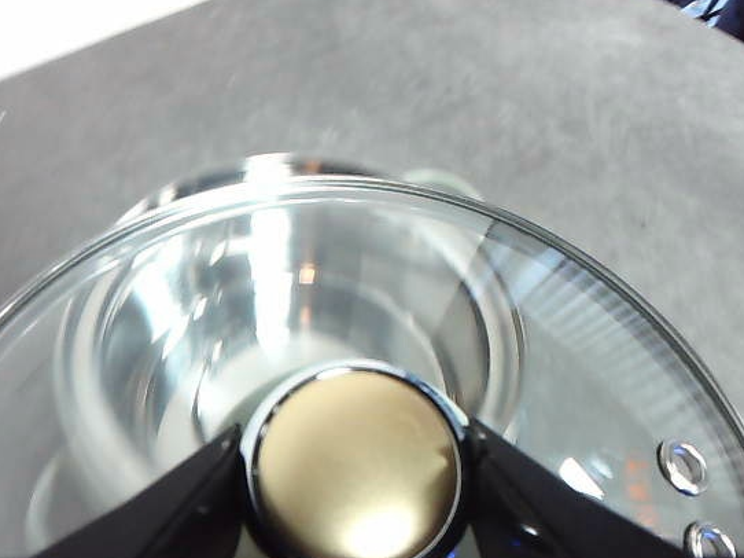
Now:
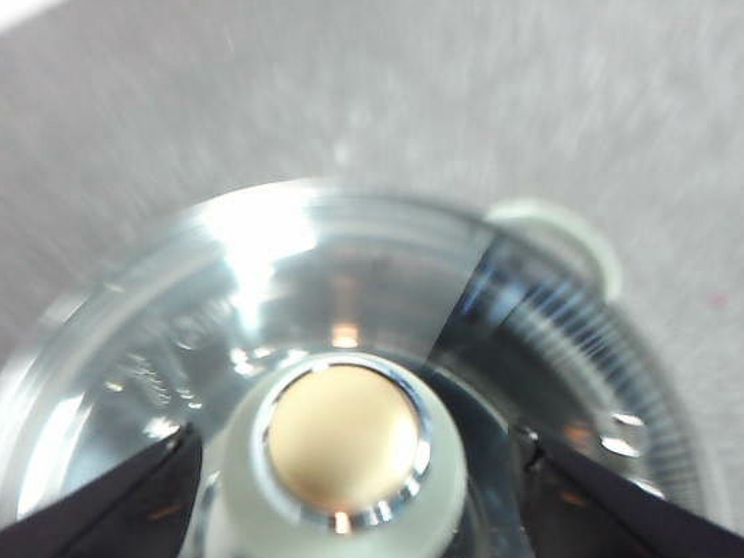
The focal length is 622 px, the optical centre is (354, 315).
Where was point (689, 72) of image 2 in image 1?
[578, 121]
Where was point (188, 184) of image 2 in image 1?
[196, 175]
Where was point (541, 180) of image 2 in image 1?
[463, 188]
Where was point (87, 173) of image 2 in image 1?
[118, 163]
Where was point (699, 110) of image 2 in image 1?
[583, 147]
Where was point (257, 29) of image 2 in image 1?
[254, 72]
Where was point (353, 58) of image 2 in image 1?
[326, 97]
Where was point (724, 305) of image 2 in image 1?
hidden
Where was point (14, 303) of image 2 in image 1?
[58, 248]
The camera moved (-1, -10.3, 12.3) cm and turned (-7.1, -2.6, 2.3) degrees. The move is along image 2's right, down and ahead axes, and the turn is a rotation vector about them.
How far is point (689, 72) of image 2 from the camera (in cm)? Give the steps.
In image 1: (578, 121)
Lens distortion: small
With the camera's turn undone = (578, 121) rotated by (7.1, 2.6, -2.3) degrees = (612, 18)
Disparity in x = 612 - 689 = -77 px
Pixels from centre = 612 - 354 = 258 px
Depth = (focal length * move right - pixels from centre * move ahead) / disparity = (622 * (-1) - 258 * 12.3) / (-77) = (-622 - 3173.4) / (-77) = -3795.4 / (-77) = 49.3 cm
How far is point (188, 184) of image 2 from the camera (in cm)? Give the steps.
In image 1: (196, 175)
Lens distortion: small
With the camera's turn undone = (196, 175) rotated by (7.1, 2.6, -2.3) degrees = (213, 99)
Disparity in y = 99 - 184 = -85 px
Pixels from centre = 99 - 315 = -216 px
Depth = (focal length * move down - pixels from centre * move ahead) / disparity = (622 * (-10.3) - (-216) * 12.3) / (-85) = (-6406.6 - (-2656.8)) / (-85) = -3749.8 / (-85) = 44.1 cm
